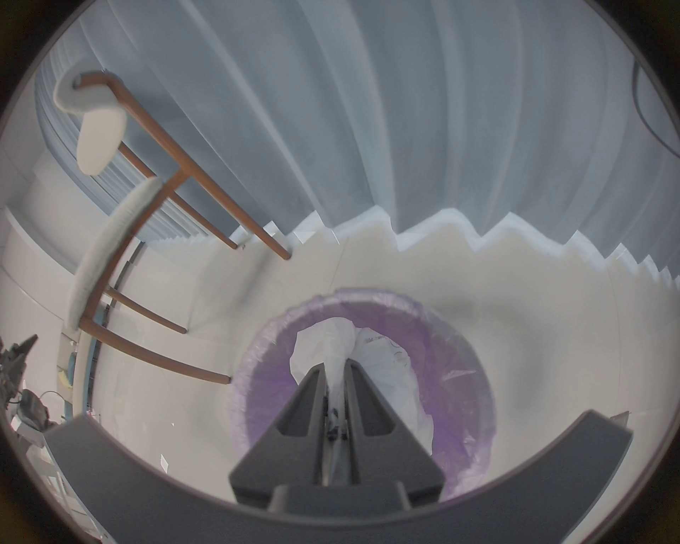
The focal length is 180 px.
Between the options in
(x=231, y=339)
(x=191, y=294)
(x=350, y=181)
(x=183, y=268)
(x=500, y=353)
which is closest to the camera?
(x=500, y=353)

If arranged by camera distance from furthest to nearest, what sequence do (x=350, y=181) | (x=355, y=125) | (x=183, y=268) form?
1. (x=183, y=268)
2. (x=350, y=181)
3. (x=355, y=125)

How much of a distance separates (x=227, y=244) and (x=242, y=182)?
0.372 metres

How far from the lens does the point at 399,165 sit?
294 mm

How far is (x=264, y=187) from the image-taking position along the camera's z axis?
1.543 ft

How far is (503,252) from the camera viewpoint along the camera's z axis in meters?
0.348

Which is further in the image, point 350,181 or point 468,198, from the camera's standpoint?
point 350,181

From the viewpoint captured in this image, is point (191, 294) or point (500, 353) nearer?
point (500, 353)

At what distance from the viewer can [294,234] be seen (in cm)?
65.1

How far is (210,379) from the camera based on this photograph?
394 millimetres

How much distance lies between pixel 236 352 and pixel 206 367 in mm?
174

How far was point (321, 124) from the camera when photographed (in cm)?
31.3

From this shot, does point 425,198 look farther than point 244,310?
No

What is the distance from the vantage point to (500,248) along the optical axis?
355mm

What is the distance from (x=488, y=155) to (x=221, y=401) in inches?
35.45

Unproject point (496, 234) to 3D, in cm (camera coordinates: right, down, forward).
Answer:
(40.1, -9.8, 37.5)

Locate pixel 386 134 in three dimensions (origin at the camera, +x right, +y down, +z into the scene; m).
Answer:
(0.074, -0.217, 0.242)

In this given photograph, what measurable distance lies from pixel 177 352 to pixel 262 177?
2.670 ft

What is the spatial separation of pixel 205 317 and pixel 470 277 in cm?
88.0

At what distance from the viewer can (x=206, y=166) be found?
1.534ft

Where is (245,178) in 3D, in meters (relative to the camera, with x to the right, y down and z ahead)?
(-0.252, -0.254, 0.427)

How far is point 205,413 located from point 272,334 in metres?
0.584

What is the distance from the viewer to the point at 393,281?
0.430 meters
